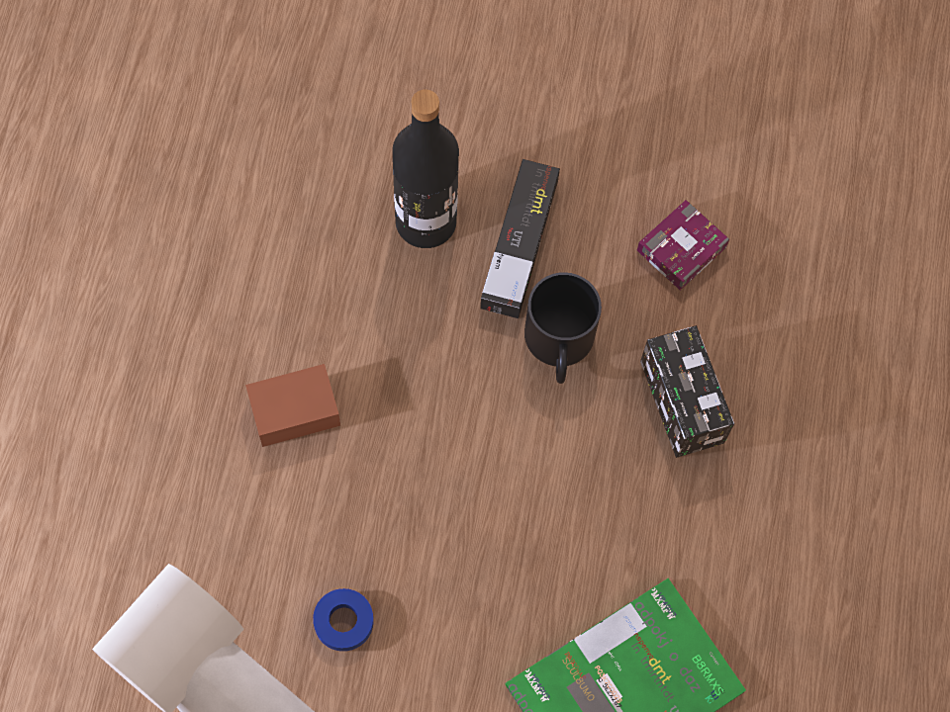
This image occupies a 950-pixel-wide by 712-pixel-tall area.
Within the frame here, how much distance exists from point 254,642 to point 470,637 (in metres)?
0.243

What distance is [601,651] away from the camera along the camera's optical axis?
1959 millimetres

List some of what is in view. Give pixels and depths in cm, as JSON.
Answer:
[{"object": "box", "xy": [683, 244], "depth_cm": 212.1}, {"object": "bottle", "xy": [426, 176], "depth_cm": 196.1}]

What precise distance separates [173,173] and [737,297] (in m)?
0.713

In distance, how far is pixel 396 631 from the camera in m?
1.974

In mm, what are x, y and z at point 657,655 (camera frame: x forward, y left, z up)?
(1959, -205, -336)

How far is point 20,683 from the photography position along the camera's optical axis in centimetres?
194.3

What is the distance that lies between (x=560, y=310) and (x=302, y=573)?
0.444m

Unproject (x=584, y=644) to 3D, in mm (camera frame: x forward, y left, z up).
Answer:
(1961, -123, -324)

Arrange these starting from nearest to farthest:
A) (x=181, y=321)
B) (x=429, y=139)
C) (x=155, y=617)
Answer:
(x=155, y=617) → (x=429, y=139) → (x=181, y=321)

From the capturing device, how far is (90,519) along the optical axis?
201.1 centimetres

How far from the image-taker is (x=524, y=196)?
6.980 ft

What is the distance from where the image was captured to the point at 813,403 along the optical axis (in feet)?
6.829

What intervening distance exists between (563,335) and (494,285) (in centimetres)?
10.4

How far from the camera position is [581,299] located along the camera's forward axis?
2.085 metres

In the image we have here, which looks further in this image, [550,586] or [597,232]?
[597,232]

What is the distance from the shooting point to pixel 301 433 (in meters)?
2.042

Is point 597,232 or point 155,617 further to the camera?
point 597,232
